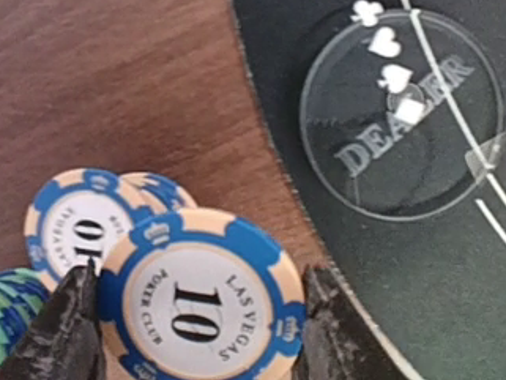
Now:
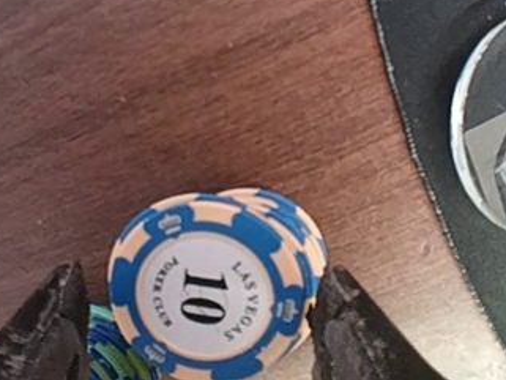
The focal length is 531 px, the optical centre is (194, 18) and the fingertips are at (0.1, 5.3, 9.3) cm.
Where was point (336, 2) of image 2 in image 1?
[208, 23]
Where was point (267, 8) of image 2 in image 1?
[155, 31]
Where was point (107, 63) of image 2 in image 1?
[38, 78]
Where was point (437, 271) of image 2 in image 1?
[300, 244]
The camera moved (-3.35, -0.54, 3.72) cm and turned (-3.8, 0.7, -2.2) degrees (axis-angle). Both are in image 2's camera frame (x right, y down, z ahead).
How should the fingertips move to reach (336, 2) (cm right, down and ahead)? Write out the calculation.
In image 1: (208, 23)
Lens distortion: small
With the camera's turn undone = (208, 23) rotated by (3.8, -0.7, 2.2) degrees = (202, -12)
Disparity in x = 202 - 336 = -134 px
Pixels from centre = 202 - 194 = 8 px
Depth = (focal length * move right - pixels from centre * move ahead) / disparity = (531 * (-3.35) - 8 * 3.72) / (-134) = (-1778.85 - 29.76) / (-134) = -1808.61 / (-134) = 13.5 cm
Right of the camera = (x - centre x) * depth / focal length = (336 - 194) * 13.5 / 531 = 3.6 cm
Down from the camera = (y - centre y) * depth / focal length = (2 - 18) * 13.5 / 531 = -0.4 cm
Offset = (right, down, depth) - fingertips = (3.6, -0.4, 13.5) - (0.1, 5.3, 9.3) = (3.5, -5.7, 4.2) cm
Would the fingertips close on that exact spot? no
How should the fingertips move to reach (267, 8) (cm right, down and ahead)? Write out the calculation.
In image 1: (155, 31)
Lens distortion: small
With the camera's turn undone = (155, 31) rotated by (3.8, -0.7, 2.2) degrees = (149, -6)
Disparity in x = 149 - 267 = -118 px
Pixels from centre = 149 - 194 = -45 px
Depth = (focal length * move right - pixels from centre * move ahead) / disparity = (531 * (-3.35) - (-45) * 3.72) / (-118) = (-1778.85 - (-167.4)) / (-118) = -1611.45 / (-118) = 13.7 cm
Right of the camera = (x - centre x) * depth / focal length = (267 - 194) * 13.7 / 531 = 1.9 cm
Down from the camera = (y - centre y) * depth / focal length = (8 - 18) * 13.7 / 531 = -0.3 cm
Offset = (right, down, depth) - fingertips = (1.9, -0.3, 13.7) - (0.1, 5.3, 9.3) = (1.8, -5.6, 4.4) cm
Would the fingertips close on that exact spot? no
